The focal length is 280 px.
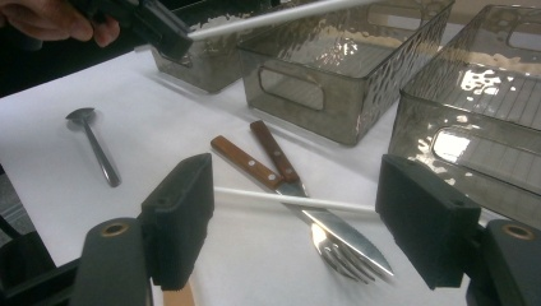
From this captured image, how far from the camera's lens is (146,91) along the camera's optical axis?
410 millimetres

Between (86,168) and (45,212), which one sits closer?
(45,212)

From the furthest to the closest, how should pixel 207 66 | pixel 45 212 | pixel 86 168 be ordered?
pixel 207 66, pixel 86 168, pixel 45 212

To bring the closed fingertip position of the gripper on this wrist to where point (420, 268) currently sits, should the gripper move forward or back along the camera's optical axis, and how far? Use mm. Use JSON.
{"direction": "back", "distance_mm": 34}

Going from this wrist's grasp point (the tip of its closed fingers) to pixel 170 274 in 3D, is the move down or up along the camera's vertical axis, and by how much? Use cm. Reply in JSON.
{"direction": "down", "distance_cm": 2.5}

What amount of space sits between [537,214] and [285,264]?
17.5 centimetres

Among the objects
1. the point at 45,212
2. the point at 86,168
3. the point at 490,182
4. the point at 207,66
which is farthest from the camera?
the point at 207,66

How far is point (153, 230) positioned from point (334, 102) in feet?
0.714

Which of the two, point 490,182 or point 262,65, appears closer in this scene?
point 490,182

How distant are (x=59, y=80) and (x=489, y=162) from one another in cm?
60.4

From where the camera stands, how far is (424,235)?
77mm

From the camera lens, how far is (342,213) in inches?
8.82

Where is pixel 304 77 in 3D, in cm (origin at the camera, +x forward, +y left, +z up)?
(26.0, -3.2, 7.1)

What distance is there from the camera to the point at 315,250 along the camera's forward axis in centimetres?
20.2

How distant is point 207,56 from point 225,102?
0.200ft

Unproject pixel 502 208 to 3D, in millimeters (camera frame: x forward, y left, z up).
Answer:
(201, -170, -41)

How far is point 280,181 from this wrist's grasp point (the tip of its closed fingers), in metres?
0.130

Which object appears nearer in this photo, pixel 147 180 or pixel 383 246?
pixel 383 246

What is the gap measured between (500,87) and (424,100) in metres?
0.226

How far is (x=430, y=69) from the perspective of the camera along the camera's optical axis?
0.809ft

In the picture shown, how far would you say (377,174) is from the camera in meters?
0.252

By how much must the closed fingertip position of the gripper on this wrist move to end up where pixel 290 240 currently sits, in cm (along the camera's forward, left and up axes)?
(9.8, -0.7, -6.0)

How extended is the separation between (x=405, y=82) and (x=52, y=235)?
386 millimetres

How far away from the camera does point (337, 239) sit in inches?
7.86

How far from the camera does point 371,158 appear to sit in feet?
0.875

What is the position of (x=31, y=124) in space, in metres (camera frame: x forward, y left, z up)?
(0.367, 0.318, 0.038)

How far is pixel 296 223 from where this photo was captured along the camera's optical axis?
0.220m
